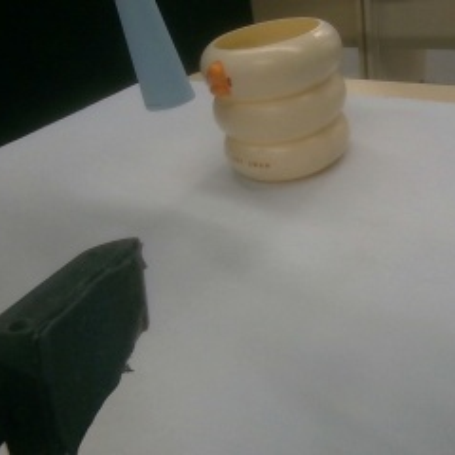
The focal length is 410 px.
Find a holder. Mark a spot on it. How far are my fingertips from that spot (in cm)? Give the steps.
Where the fingertips would meet: at (321, 259), depth ≈ 11.2 cm
Holder: at (283, 101), depth ≈ 27.8 cm
Ahead = object depth − fingertip depth = 27.8 − 11.2 = 16.6 cm
Right of the fingertips ≈ -1.3 cm
Down from the fingertips ≈ -9.4 cm
Distance = √(ahead² + right² + down²) = √(16.6² + (-1.3)² + (-9.4)²) = 19.1 cm
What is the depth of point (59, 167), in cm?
40.7
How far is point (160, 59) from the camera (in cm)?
23.2
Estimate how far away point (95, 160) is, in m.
0.407
